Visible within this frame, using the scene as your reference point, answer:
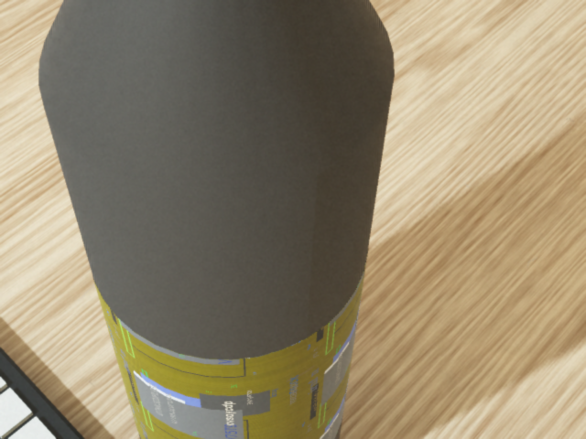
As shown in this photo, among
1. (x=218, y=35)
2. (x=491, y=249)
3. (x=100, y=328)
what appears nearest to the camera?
(x=218, y=35)

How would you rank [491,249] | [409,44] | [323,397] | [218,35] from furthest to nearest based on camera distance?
[409,44] > [491,249] > [323,397] > [218,35]

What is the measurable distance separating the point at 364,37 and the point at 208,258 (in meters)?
0.06

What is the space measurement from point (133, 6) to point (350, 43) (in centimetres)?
4.9

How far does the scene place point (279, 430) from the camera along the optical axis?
32.1cm

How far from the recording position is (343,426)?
1.393ft

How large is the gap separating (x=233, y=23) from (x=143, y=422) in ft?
0.64

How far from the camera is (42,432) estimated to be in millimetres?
403

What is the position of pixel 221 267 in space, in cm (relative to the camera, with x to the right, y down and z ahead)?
(-1.8, 1.2, 23.1)

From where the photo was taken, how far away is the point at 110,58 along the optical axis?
0.20m

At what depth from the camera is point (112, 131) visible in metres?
0.21

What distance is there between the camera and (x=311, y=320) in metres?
0.27

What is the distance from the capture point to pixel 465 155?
20.42 inches

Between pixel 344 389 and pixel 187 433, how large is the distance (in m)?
0.06

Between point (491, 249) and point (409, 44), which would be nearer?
point (491, 249)

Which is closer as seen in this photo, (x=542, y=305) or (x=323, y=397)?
(x=323, y=397)

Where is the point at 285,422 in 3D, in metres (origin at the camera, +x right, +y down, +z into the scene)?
(-0.003, 0.068, 0.317)

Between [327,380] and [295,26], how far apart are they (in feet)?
0.49

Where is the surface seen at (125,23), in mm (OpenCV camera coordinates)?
(-35, -41, 195)

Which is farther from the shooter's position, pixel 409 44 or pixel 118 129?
pixel 409 44

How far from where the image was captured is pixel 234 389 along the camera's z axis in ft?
0.94

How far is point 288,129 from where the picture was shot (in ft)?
0.67

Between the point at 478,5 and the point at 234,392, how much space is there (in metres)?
0.38
